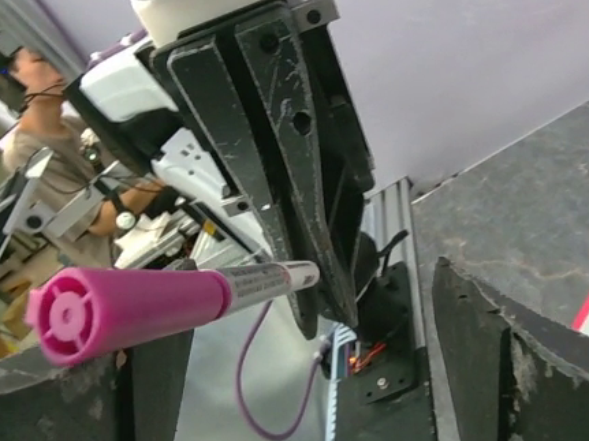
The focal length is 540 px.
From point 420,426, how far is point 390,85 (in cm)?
47.9

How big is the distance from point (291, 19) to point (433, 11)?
0.576m

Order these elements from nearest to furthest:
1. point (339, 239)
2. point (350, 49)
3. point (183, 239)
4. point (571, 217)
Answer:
1. point (339, 239)
2. point (571, 217)
3. point (350, 49)
4. point (183, 239)

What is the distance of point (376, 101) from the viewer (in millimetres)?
790

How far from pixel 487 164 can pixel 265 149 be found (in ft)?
1.940

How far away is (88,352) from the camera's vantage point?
7.5 cm

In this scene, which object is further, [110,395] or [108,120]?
[108,120]

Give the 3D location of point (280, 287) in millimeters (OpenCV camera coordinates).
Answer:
(-4, 20, 159)

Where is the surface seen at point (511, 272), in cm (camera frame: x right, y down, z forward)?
(23.2, 5.5, 56.0)

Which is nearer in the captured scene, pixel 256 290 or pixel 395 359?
pixel 256 290

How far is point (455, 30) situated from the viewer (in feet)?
2.344

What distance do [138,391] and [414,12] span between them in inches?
28.42

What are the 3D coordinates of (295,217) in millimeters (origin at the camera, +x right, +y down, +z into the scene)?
(1, -1, 213)

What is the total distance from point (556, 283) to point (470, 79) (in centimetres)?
35.9

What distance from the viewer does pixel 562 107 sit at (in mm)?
755

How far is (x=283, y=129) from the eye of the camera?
209mm

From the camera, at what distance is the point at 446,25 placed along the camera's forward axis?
711mm

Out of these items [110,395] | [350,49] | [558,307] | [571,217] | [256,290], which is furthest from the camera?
[350,49]

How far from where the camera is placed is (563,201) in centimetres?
58.1

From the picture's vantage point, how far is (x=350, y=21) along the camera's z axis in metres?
0.726

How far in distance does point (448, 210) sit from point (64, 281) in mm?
689

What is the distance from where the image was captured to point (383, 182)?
2.870 feet

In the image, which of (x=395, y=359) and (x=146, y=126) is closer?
(x=146, y=126)
